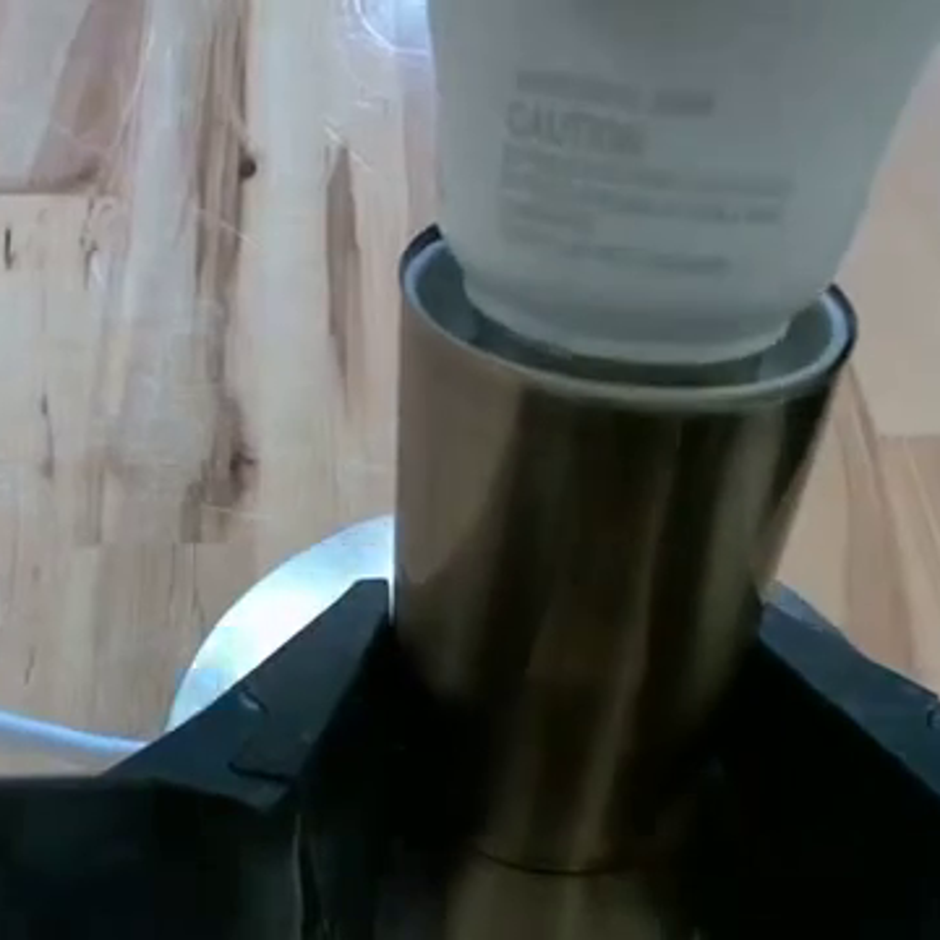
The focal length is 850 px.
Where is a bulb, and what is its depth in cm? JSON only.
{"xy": [669, 126], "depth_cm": 5.0}
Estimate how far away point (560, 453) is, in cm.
6.3
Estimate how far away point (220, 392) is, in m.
0.225
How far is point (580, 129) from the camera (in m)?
0.052
